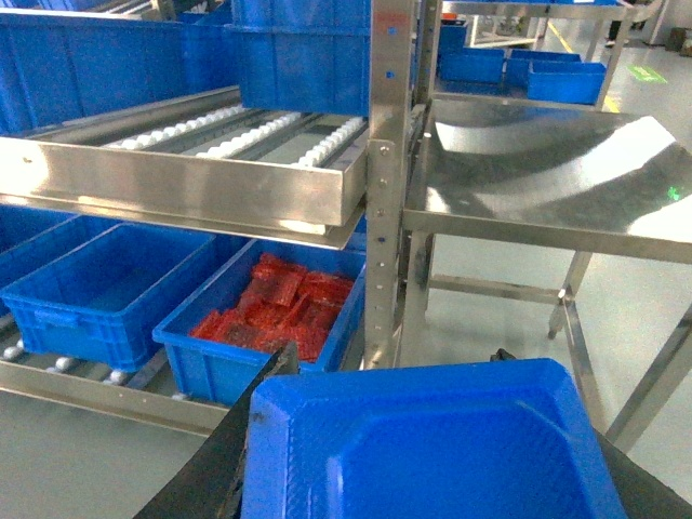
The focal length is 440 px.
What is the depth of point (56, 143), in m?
0.567
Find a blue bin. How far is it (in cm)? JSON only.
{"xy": [214, 372], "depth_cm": 86.0}
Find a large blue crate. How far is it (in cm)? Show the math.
Position in the image: (491, 440)
Edges: (249, 438), (595, 438)
Size in the image = 595 − 249 = 346 px
True size ≈ 5.1 cm
Distance from the camera = focal length × true size / size in the image = 440 × 5.1 / 346 = 6.5 cm
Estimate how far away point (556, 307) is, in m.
1.511
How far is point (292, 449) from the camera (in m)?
0.062
